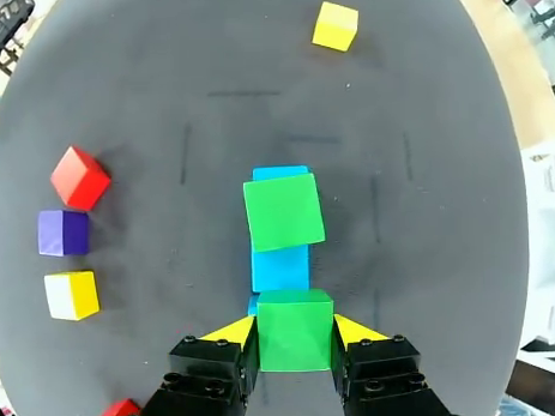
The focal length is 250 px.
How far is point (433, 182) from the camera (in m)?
0.181
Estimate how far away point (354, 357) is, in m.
0.070
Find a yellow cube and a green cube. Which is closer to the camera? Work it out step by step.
Yellow cube: pixel (335, 28), depth ~ 15.1 cm
Green cube: pixel (281, 205), depth ~ 10.2 cm
Depths: 10.2 < 15.1
Answer: green cube
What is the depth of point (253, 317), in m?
0.101
